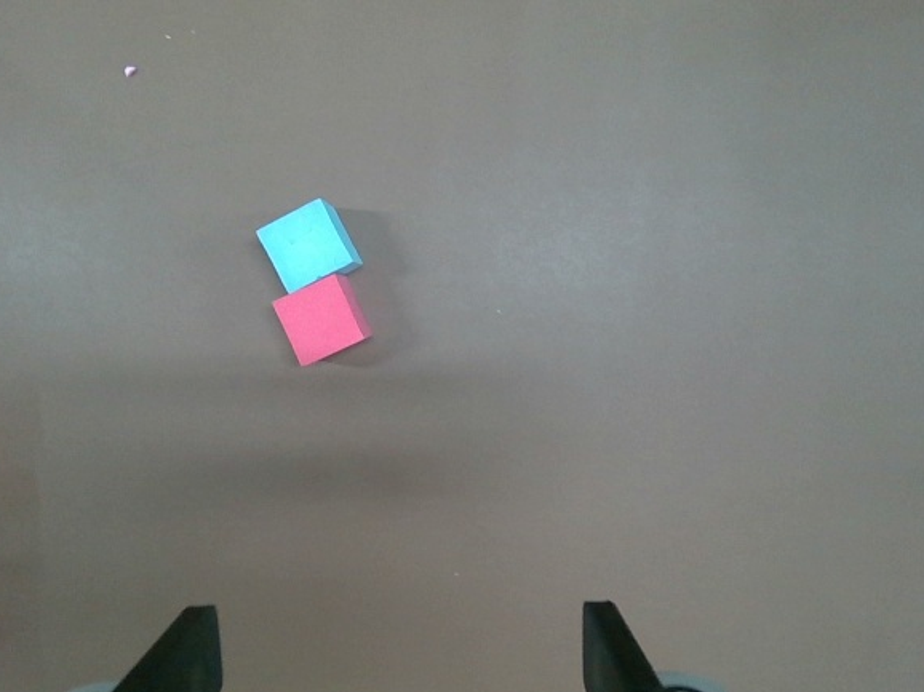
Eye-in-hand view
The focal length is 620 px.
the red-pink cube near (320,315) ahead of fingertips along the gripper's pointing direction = 14.4 inches
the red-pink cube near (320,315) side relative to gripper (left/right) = left
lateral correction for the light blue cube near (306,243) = left
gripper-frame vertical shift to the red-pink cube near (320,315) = up 3.0 inches
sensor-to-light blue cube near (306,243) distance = 20.0 inches
